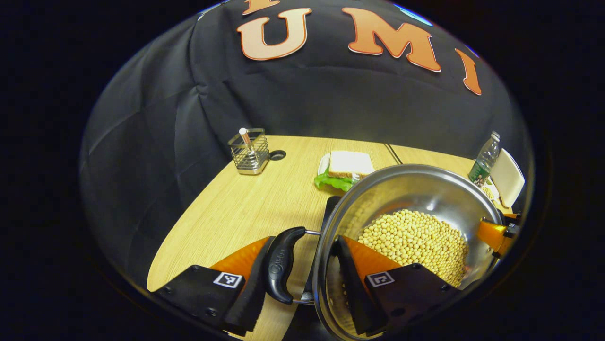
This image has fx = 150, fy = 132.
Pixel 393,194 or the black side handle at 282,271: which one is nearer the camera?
black side handle at 282,271
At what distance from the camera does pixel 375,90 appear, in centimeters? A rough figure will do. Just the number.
40
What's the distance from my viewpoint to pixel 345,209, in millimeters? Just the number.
141
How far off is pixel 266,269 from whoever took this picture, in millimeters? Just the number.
85
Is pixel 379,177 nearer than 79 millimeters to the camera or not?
Nope
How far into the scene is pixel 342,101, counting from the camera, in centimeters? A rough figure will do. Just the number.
48
